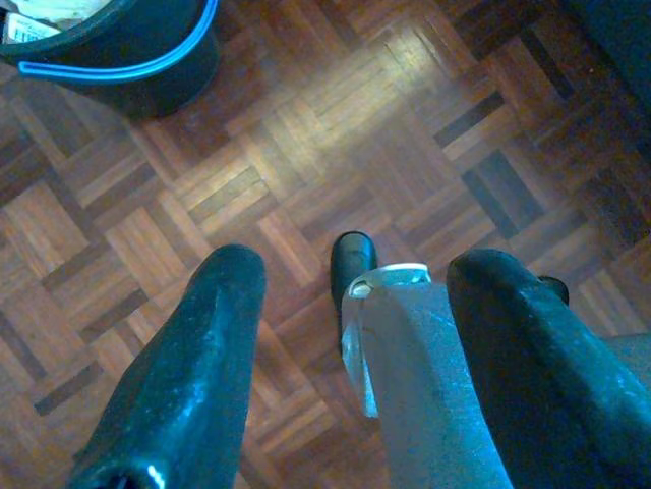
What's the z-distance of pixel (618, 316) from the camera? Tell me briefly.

The z-distance from the camera to pixel (618, 316) is 650 mm.

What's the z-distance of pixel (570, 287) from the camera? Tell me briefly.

The z-distance from the camera to pixel (570, 287) is 649 mm.

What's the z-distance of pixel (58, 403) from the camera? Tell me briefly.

The z-distance from the camera to pixel (58, 403) is 653 mm.

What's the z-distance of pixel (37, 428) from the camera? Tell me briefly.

The z-distance from the camera to pixel (37, 428) is 653 mm.

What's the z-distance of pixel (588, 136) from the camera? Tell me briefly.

The z-distance from the camera to pixel (588, 136) is 643 mm.

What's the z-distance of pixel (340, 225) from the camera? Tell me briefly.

The z-distance from the camera to pixel (340, 225) is 650 mm.

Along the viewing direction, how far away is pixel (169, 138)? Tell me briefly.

Pixel (169, 138) lies at roughly 650 mm from the camera.

